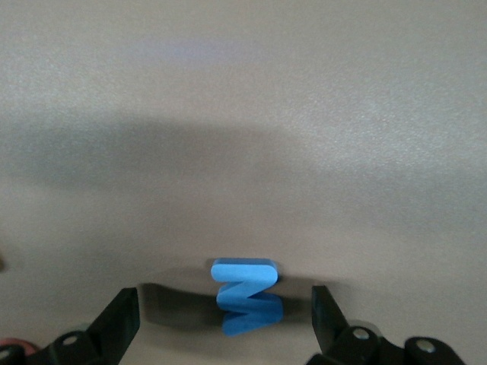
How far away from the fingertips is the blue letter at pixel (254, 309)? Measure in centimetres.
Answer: 2.5 cm
